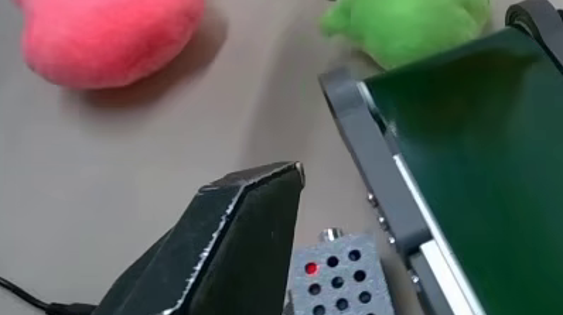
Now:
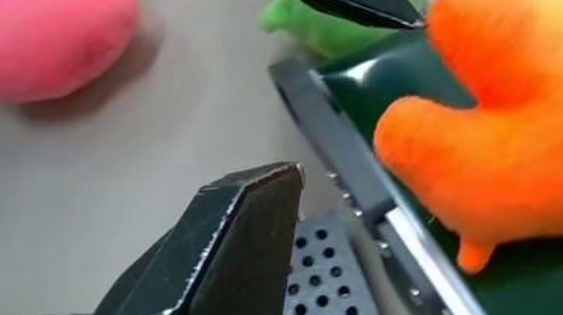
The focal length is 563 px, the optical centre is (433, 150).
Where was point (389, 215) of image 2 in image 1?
[424, 247]
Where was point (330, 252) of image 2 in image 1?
[361, 275]
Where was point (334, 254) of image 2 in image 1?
[365, 279]
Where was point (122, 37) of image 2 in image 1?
[185, 31]
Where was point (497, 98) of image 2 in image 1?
moved
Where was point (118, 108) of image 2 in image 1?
[173, 102]
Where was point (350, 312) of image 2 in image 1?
out of view
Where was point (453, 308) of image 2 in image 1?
out of view
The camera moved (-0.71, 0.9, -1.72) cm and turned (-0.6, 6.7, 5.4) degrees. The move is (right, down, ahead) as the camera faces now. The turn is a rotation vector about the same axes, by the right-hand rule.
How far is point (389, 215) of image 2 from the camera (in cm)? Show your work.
Match in image 1: (424, 247)
Lens distortion: small
Without the rotation = (424, 247) rotated by (0.6, -6.7, -5.4) degrees = (367, 245)
Parallax in y = 245 - 215 = 30 px
Pixels from centre = 245 - 150 = 95 px
Depth = (focal length × move down - pixels from centre × move ahead) / parallax = (563 × 0.9 - 95 × (-1.72)) / 30 = (506.7 - (-163.4)) / 30 = 670.1 / 30 = 22.3 cm
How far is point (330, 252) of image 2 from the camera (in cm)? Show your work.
Match in image 1: (361, 275)
Lens distortion: small
Without the rotation = (361, 275) rotated by (0.6, -6.7, -5.4) degrees = (305, 281)
Parallax in y = 281 - 252 = 29 px
Pixels from centre = 281 - 150 = 131 px
Depth = (focal length × move down - pixels from centre × move ahead) / parallax = (563 × 0.9 - 131 × (-1.72)) / 29 = (506.7 - (-225.32)) / 29 = 732.02 / 29 = 25.2 cm
